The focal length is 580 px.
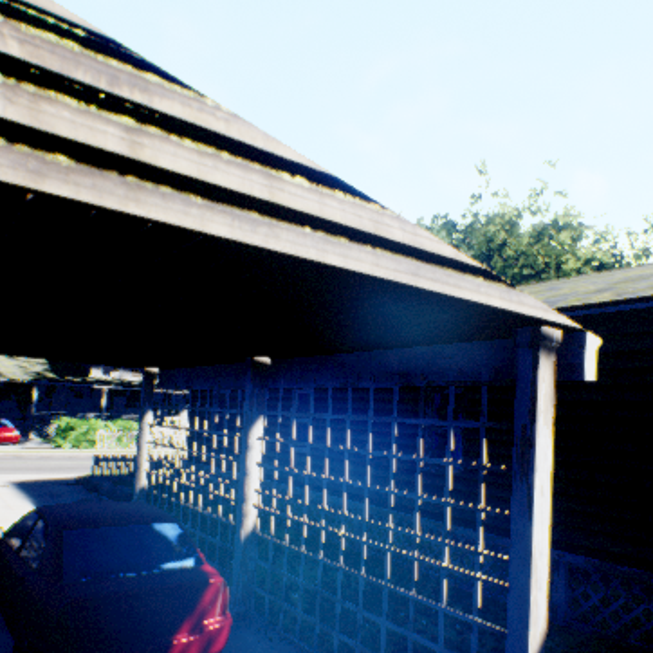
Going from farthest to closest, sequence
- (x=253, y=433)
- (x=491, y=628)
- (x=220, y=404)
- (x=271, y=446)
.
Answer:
(x=220, y=404)
(x=271, y=446)
(x=253, y=433)
(x=491, y=628)

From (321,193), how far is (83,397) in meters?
54.5

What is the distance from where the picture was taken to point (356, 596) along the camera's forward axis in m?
8.86

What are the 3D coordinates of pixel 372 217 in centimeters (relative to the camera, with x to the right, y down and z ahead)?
(28, -61, 336)

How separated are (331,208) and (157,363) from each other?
8.41m

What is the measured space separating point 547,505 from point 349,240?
2.70m

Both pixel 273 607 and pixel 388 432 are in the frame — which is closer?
pixel 273 607

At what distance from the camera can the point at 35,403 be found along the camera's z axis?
4618 cm

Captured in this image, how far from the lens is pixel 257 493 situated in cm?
819

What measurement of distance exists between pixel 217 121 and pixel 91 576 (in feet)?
15.8

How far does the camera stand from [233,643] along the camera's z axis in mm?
7035

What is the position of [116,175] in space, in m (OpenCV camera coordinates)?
(-0.87, -0.62, 2.58)

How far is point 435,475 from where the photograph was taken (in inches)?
412

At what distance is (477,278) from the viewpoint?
12.6ft

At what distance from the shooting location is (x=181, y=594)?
5.75 m

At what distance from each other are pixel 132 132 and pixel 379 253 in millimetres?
1407

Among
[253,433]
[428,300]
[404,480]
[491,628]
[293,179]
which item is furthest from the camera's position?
[404,480]

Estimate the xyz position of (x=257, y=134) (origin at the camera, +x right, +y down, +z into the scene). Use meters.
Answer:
(-0.33, -0.94, 2.99)

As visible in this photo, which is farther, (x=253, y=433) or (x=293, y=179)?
(x=253, y=433)

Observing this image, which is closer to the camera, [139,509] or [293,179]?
[293,179]

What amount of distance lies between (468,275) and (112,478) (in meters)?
20.9

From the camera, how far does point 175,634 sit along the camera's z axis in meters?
5.66

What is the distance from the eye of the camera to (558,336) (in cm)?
452
